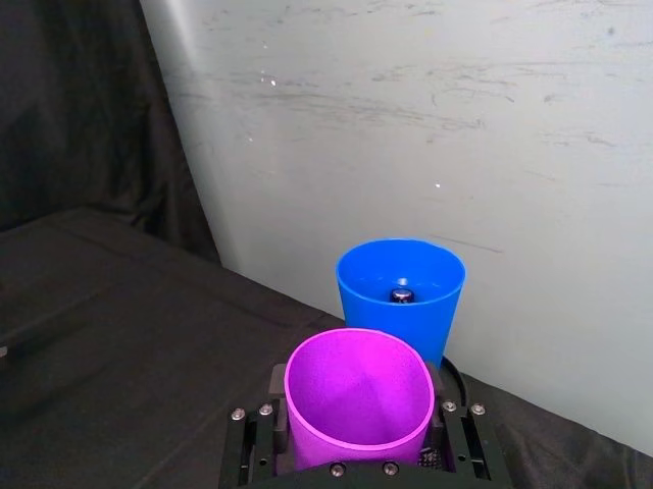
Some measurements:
Q: From where the camera is, is the spot at pixel (435, 247) the more distant one compared to the spot at pixel (287, 146)?
A: no
Q: How far does the camera sit from the spot at pixel (580, 53)? Use inches. A rough figure will do. Just the number.
A: 17
Q: Length of the straight line joining the spot at pixel (472, 341) and the spot at pixel (592, 322)? Use inches. A rough figure will do. Just the number.
A: 8
Q: Roughly how far is the spot at pixel (435, 247) from the spot at pixel (287, 146) in the actual scene? Use inches. A rough figure will do. Just the number.
A: 24
Q: Is the camera more than 30 inches away from the spot at pixel (592, 322)?
A: no
Q: distance the spot at pixel (588, 365) and the spot at pixel (580, 53)
Use inches. A rough figure will do. Just the number.
A: 18
